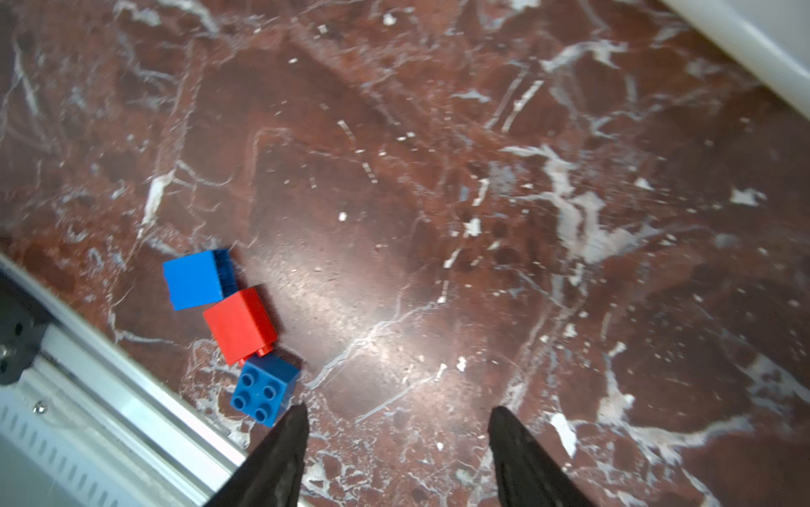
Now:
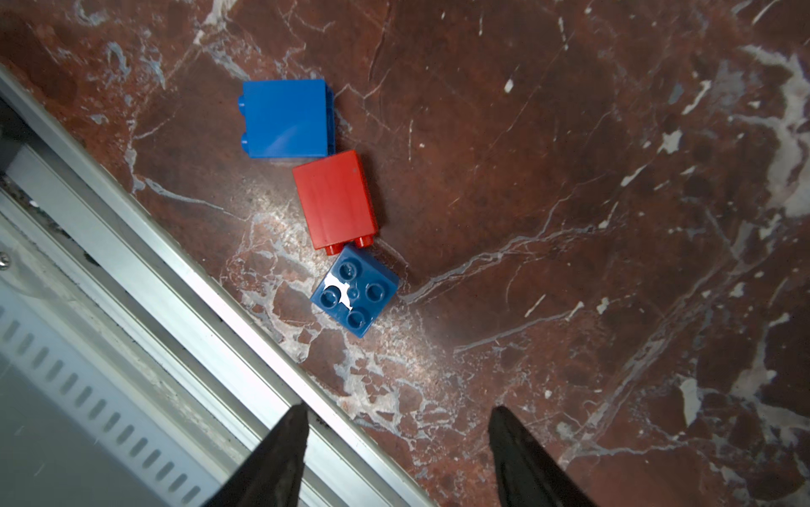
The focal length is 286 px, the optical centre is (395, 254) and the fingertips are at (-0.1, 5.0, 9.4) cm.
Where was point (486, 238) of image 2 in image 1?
[356, 328]
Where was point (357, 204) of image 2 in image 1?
[249, 328]
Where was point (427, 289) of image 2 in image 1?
[323, 375]
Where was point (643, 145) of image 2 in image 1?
[452, 235]
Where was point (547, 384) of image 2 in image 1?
[437, 437]
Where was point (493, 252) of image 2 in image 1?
[364, 337]
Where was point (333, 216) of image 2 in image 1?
[235, 339]
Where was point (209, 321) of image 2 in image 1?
[178, 426]
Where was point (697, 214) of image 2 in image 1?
[512, 277]
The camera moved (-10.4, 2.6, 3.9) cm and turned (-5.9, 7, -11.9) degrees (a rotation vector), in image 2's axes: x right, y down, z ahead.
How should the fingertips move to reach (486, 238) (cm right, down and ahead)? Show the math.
In image 1: (356, 328)
Lens distortion: small
With the camera's turn undone = (356, 328) rotated by (5.9, -7, 11.9) degrees = (309, 286)
Shift in x = 309 − 486 = -177 px
Pixels from centre = 309 − 395 = -86 px
Depth = (focal length × move right − pixels from centre × move ahead) / shift = (286 × (-10.4) − (-86) × 3.9) / (-177) = (-2974.4 − (-335.4)) / (-177) = -2639 / (-177) = 14.9 cm
Right of the camera = (x − centre x) × depth / focal length = (486 − 395) × 14.9 / 286 = 4.7 cm
Down from the camera = (y − centre y) × depth / focal length = (238 − 254) × 14.9 / 286 = -0.8 cm
From the fingertips = (right, down, depth) − fingertips = (4.7, -0.8, 14.9) − (-0.1, 5.0, 9.4) = (4.8, -5.8, 5.5) cm
Would the fingertips close on that exact spot? no
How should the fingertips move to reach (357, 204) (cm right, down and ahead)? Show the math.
In image 1: (249, 328)
Lens distortion: small
With the camera's turn undone = (249, 328) rotated by (5.9, -7, 11.9) degrees = (195, 265)
Shift in x = 195 − 357 = -162 px
Pixels from centre = 195 − 395 = -200 px
Depth = (focal length × move right − pixels from centre × move ahead) / shift = (286 × (-10.4) − (-200) × 3.9) / (-162) = (-2974.4 − (-780)) / (-162) = -2194.4 / (-162) = 13.5 cm
Right of the camera ≈ -1.8 cm
Down from the camera ≈ -2.2 cm
From the fingertips = (right, down, depth) − fingertips = (-1.8, -2.2, 13.5) − (-0.1, 5.0, 9.4) = (-1.7, -7.2, 4.1) cm
Would the fingertips close on that exact spot? no
